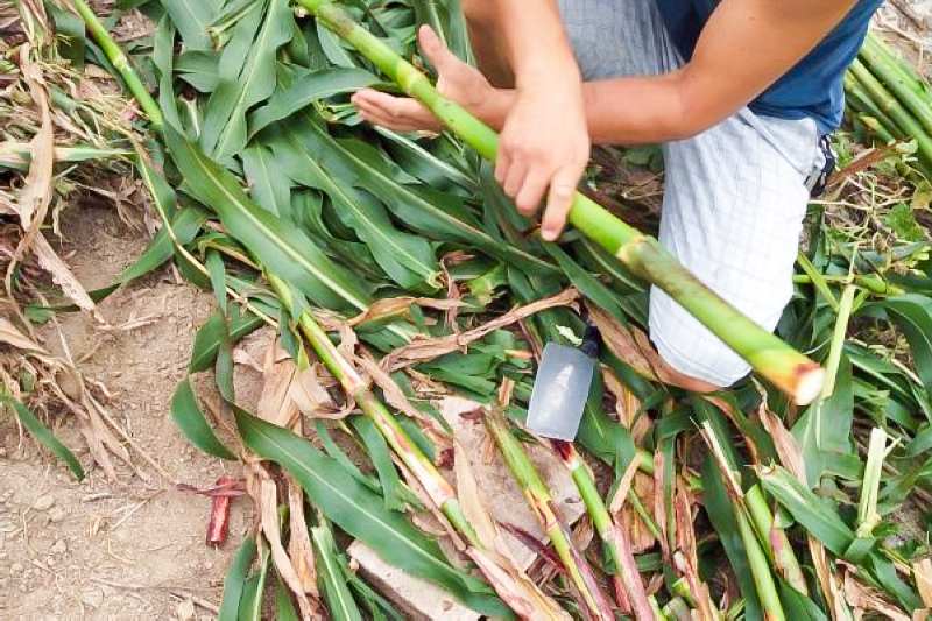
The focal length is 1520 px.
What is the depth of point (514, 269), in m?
2.151
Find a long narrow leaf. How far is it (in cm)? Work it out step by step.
Pixel: (267, 231)
Edges: (164, 133), (362, 310)
Apparent span = √((362 − 164)² + (310 − 133)²) = 266 px
Physical span ≈ 36.8 cm
Depth = focal length × physical span ÷ apparent span = 1520 × 36.8 ÷ 266 = 210.3 cm
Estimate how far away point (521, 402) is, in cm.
208.2
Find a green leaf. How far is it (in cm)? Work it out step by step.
Pixel: (362, 512)
Edges: (234, 411), (509, 614)
Apparent span = √((509 − 234)² + (614 − 411)²) = 342 px
Physical span ≈ 43.2 cm
Depth = focal length × physical span ÷ apparent span = 1520 × 43.2 ÷ 342 = 192.0 cm
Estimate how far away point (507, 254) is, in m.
2.133
